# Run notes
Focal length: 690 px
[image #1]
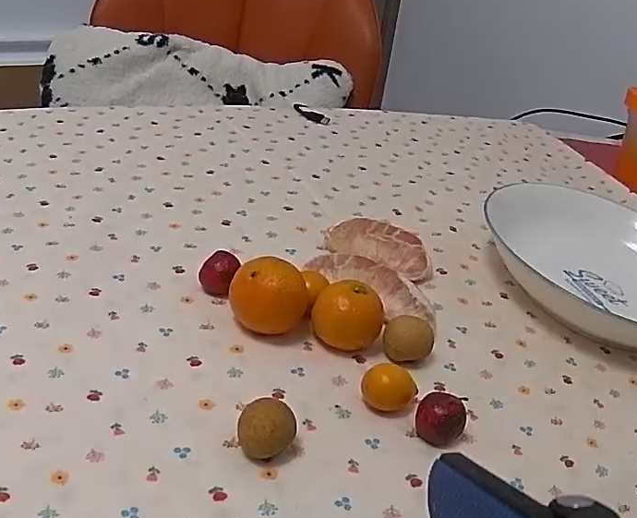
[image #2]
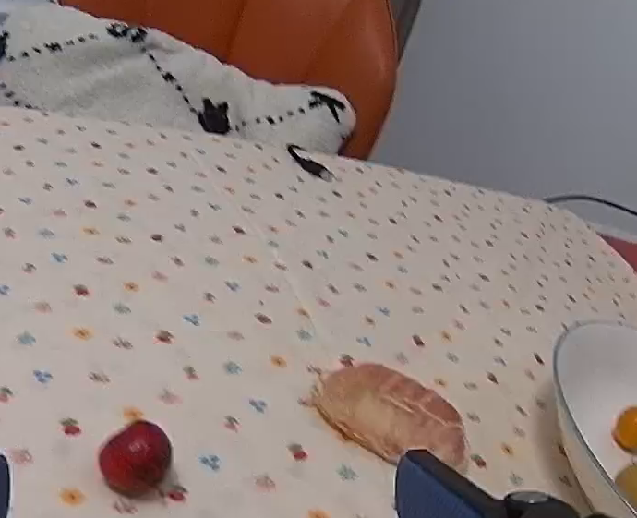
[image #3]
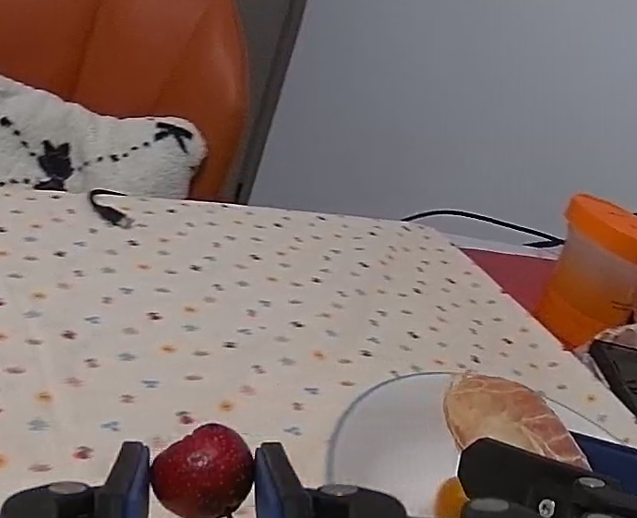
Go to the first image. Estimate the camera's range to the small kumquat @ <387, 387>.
roughly 32.9 centimeters
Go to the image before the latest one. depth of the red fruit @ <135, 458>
roughly 21.1 centimeters
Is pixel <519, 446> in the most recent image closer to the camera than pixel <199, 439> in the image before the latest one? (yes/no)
yes
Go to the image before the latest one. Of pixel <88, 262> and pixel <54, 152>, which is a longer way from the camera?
pixel <54, 152>
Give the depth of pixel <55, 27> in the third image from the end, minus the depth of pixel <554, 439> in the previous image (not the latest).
135.1 centimeters
